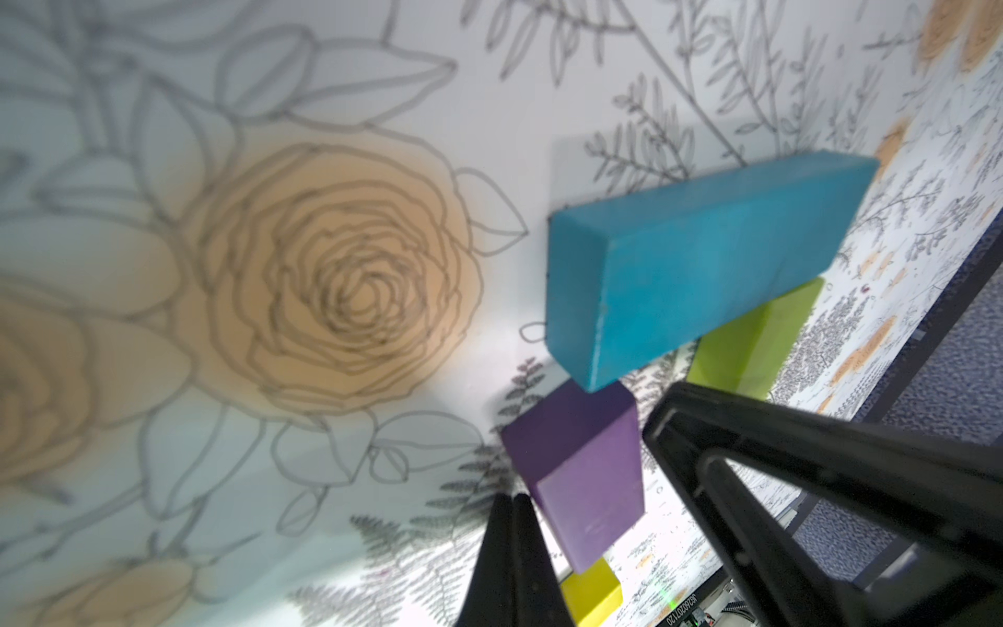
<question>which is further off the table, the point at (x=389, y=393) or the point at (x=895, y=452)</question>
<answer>The point at (x=895, y=452)</answer>
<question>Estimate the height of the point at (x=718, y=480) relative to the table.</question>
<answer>29 mm</answer>
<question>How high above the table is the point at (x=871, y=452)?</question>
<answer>45 mm</answer>
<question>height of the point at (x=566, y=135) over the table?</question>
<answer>0 mm</answer>
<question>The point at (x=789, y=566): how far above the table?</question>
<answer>46 mm</answer>
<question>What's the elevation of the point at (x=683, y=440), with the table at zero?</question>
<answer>18 mm</answer>
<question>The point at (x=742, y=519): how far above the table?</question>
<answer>36 mm</answer>
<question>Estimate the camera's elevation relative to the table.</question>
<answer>48 mm</answer>
